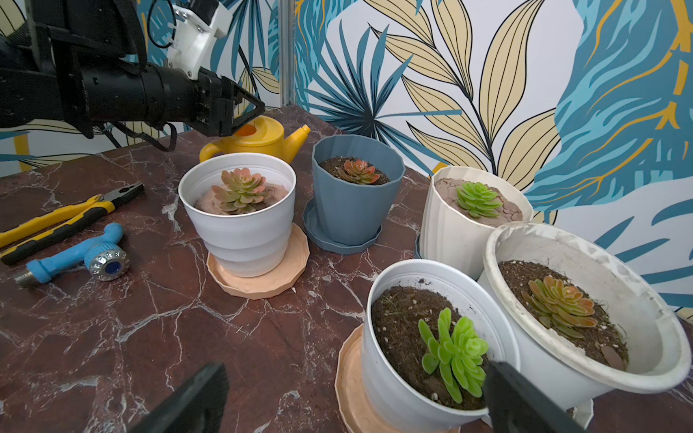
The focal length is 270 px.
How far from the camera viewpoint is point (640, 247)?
0.455 metres

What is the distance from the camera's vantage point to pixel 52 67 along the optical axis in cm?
23.5

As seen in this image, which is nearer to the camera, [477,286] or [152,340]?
[477,286]

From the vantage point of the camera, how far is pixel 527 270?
1.040 ft

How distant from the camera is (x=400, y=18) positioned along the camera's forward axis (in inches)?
22.37

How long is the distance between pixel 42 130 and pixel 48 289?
0.349 metres

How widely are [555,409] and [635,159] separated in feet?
1.809

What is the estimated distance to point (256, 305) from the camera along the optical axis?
349 millimetres

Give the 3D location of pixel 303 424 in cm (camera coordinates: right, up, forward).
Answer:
(-4.2, -18.8, 26.4)

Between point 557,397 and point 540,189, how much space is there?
15.59 inches

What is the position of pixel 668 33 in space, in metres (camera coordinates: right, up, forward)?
(0.433, 0.229, 0.355)

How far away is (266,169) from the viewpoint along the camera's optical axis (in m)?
0.376

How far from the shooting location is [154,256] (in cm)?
38.4

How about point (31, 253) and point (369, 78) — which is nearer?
point (31, 253)

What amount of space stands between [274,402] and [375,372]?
128mm

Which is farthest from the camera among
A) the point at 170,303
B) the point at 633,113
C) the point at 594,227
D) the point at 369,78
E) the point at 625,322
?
the point at 369,78

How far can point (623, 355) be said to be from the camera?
0.809 ft

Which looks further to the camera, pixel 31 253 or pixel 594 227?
pixel 594 227

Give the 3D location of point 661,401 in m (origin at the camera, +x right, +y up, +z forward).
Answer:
(0.387, -0.212, 0.321)

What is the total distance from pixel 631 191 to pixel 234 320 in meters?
0.633

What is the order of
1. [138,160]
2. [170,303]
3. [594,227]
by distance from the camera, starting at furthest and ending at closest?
[138,160] → [594,227] → [170,303]

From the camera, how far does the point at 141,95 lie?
28.6 cm

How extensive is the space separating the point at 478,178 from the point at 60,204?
2.109ft
